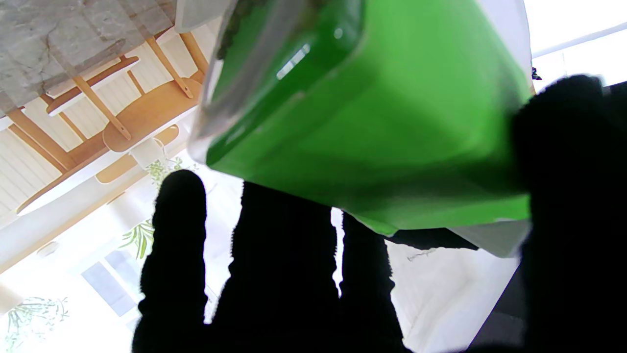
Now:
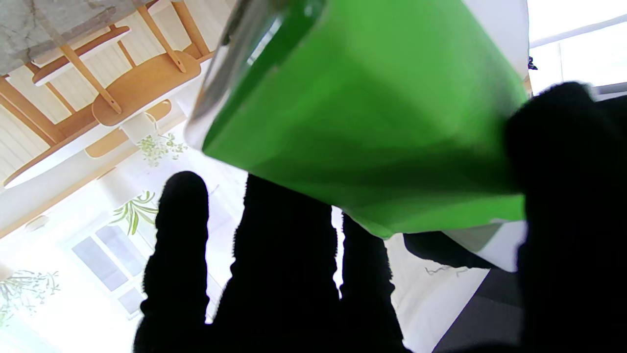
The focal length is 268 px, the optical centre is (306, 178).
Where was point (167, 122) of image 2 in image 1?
[175, 147]
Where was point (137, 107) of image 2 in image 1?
[146, 132]
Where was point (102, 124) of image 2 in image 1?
[112, 150]
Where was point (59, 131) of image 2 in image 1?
[70, 159]
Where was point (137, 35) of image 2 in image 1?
[146, 64]
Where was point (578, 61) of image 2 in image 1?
[582, 69]
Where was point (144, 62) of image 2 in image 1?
[152, 89]
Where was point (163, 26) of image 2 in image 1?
[170, 55]
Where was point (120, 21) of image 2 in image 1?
[130, 52]
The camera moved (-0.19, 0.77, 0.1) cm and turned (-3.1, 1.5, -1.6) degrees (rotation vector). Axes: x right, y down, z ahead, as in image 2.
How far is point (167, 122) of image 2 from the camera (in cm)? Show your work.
Same point in image 1: (175, 147)
Lens distortion: small
Without the rotation = (175, 147) rotated by (3.1, -1.5, 1.6) degrees = (166, 128)
Parallax in y = 128 - 122 = 6 px, too small to triangulate
Depth ~ 43.0 cm
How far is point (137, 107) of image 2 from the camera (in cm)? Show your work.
Same point in image 1: (146, 132)
Lens distortion: small
Without the rotation = (146, 132) rotated by (3.1, -1.5, 1.6) degrees = (136, 111)
Parallax in y = 111 - 107 = 4 px, too small to triangulate
Depth ~ 41.7 cm
